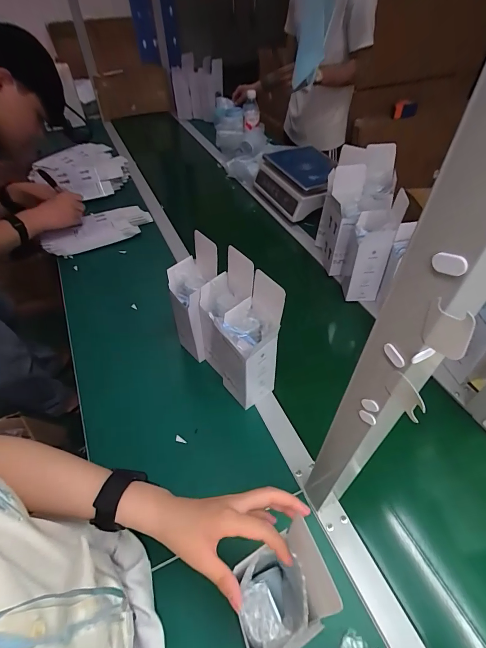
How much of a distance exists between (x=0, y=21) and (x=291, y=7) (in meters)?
0.923

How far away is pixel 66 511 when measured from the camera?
0.338 metres

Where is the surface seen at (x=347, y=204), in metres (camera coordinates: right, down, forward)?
(0.229, -0.263, 0.738)

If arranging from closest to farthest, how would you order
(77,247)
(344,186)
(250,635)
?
(250,635) < (344,186) < (77,247)

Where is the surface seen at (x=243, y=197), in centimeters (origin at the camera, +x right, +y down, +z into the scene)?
(0.2, -47.8, 126.6)

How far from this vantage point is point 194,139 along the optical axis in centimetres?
155.1

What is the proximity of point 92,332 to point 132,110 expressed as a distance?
1.361 meters

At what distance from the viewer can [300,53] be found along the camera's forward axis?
0.476m

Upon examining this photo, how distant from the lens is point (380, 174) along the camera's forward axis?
0.806 metres

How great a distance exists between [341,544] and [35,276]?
1.522 m

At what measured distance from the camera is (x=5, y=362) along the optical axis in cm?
109.9

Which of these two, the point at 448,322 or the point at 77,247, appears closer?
the point at 448,322

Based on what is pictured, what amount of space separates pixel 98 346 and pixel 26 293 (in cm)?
74.5

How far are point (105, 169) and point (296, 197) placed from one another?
73.4cm

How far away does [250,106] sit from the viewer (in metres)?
1.286

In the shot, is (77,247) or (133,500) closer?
(133,500)

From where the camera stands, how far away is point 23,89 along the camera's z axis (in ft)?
2.543

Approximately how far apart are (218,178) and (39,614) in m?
1.289

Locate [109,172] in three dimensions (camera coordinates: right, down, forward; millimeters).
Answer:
(-485, -551, 1217)

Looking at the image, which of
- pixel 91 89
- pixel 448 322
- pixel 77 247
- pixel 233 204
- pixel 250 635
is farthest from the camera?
pixel 91 89

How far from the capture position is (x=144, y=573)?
416 millimetres

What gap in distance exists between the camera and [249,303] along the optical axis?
542mm
